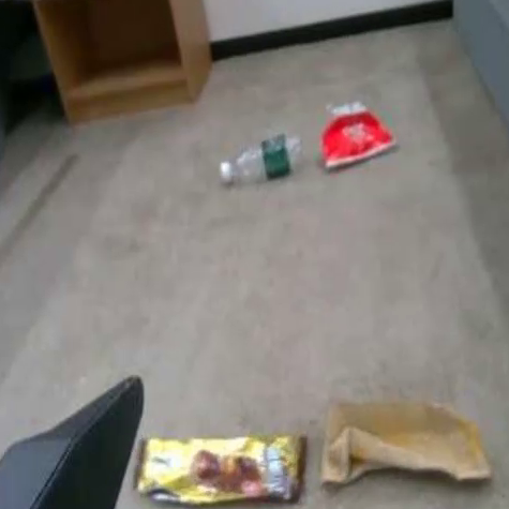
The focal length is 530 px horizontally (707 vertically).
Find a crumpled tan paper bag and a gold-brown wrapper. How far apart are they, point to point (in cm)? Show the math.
Crumpled tan paper bag: pixel (404, 440), depth ~ 57.2 cm
Gold-brown wrapper: pixel (221, 467), depth ~ 62.3 cm
Difference across the image ~ 20.8 cm
Depth difference = 62.3 - 57.2 = 5.1 cm
Straight-line distance = sqrt(difference across the image**2 + depth difference**2) = sqrt(20.8**2 + 5.1**2) = 21.4 cm
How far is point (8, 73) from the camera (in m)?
1.751
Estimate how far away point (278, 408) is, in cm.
69.2
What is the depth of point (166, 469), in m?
0.629
